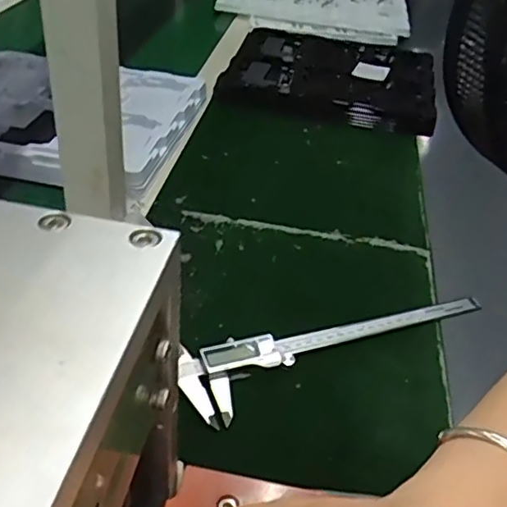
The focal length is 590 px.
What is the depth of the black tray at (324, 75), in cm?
92.3
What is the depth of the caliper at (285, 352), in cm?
48.9
